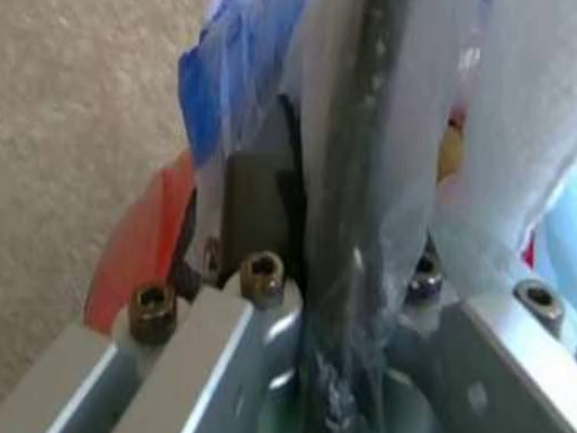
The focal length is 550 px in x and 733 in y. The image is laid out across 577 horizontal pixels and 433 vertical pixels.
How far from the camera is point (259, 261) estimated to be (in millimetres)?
96

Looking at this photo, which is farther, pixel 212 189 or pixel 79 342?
pixel 212 189

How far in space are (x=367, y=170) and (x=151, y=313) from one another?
3.9 centimetres

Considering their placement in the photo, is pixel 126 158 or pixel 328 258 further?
pixel 126 158

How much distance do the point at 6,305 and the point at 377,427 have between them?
1.091 feet

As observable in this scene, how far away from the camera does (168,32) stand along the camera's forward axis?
49.0 cm

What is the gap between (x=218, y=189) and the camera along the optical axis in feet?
0.394

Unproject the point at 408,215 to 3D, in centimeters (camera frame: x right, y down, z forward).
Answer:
(2.0, 0.0, 9.4)

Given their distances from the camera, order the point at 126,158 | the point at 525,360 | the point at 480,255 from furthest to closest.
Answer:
the point at 126,158 > the point at 480,255 > the point at 525,360

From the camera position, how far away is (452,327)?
90mm

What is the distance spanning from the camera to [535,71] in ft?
0.275

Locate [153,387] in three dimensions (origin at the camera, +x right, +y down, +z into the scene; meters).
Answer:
(-0.018, 0.017, 0.073)

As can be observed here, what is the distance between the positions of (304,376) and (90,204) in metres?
0.349

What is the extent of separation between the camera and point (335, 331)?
9.3cm

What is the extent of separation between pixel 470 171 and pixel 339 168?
29mm

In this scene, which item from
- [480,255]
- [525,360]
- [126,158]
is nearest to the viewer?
[525,360]

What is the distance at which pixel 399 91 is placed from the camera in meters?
0.088

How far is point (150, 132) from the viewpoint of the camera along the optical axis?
450 millimetres

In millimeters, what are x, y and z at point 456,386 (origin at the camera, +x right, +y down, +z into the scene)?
(26, 20, 91)

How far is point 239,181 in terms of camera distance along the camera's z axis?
0.107 meters

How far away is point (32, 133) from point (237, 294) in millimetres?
364

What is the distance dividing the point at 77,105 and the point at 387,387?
38.8 cm

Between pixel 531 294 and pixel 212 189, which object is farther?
pixel 212 189
